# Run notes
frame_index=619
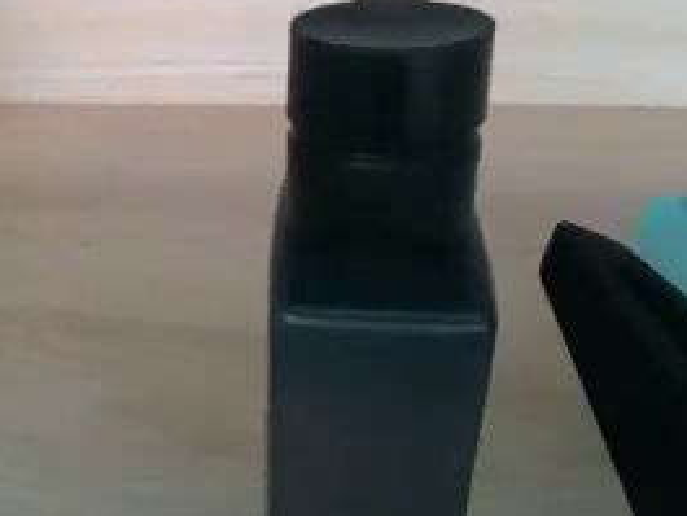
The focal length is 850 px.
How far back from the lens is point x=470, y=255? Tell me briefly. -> 13.6 centimeters or so.
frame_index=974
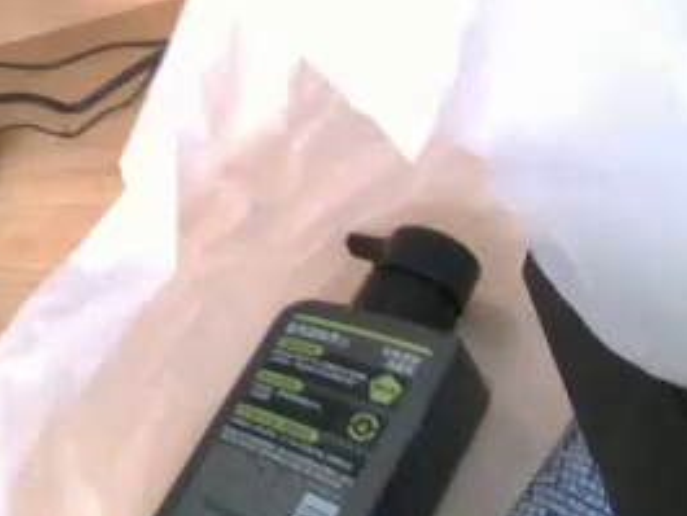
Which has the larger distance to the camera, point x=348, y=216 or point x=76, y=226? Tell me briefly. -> Farther: point x=76, y=226
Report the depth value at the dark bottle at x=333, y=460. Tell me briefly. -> The camera is 24.4 centimeters from the dark bottle at x=333, y=460.
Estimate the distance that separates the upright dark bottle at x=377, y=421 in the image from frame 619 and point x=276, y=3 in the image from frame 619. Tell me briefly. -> Straight line: 36.0 centimeters.
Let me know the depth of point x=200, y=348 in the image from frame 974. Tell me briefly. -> Point x=200, y=348 in the image from frame 974 sits about 27.4 centimeters away.
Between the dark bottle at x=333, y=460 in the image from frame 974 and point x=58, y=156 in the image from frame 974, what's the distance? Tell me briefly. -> 37.1 centimeters or so.
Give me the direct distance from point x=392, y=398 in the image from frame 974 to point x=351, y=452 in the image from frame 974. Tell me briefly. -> About 2.0 centimeters.
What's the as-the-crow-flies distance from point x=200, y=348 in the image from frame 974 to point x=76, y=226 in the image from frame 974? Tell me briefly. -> Approximately 23.9 centimeters.
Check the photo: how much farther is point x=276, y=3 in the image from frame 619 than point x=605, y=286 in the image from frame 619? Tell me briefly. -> It's 33.7 centimeters deeper.
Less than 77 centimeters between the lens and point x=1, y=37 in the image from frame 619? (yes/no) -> yes
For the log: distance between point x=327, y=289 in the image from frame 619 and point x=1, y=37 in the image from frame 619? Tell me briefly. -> 41.7 centimeters or so.
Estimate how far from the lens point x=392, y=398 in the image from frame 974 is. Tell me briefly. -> It's about 24.8 centimeters away.
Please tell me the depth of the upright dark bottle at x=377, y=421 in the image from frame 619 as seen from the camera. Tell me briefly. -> Looks like 13.4 centimeters.
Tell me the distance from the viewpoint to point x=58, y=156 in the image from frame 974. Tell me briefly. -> It's roughly 54.1 centimeters from the lens.
